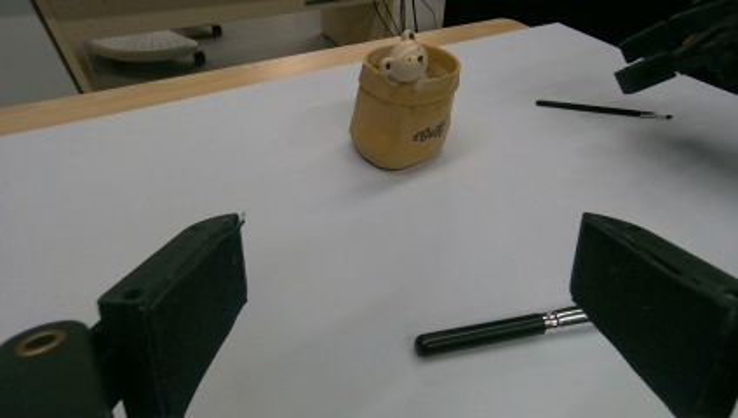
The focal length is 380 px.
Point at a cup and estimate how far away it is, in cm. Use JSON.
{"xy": [404, 105], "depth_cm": 27.2}
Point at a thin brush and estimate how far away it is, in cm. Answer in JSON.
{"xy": [599, 108], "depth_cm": 41.3}
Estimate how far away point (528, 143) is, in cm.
35.8
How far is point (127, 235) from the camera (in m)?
0.247
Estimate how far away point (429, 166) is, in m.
0.322
